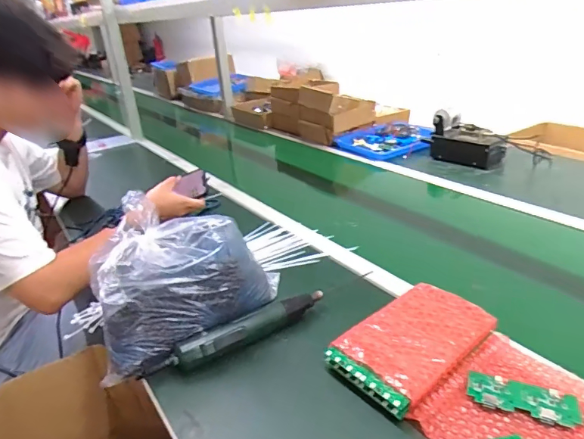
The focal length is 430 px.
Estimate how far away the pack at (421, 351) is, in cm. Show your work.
Endpoints: (358, 389), (453, 293)
True size ≈ 18.4 cm
Apparent size = √((453 - 358)² + (389 - 293)²) = 135 px
Distance from the camera = focal length · true size / apparent size = 430 · 18.4 / 135 = 58.6 cm
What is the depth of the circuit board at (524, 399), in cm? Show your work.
Endpoints: (466, 383), (582, 415)
True size ≈ 14.1 cm
Apparent size = √((582 - 466)² + (415 - 383)²) = 120 px
Distance from the camera = focal length · true size / apparent size = 430 · 14.1 / 120 = 50.5 cm
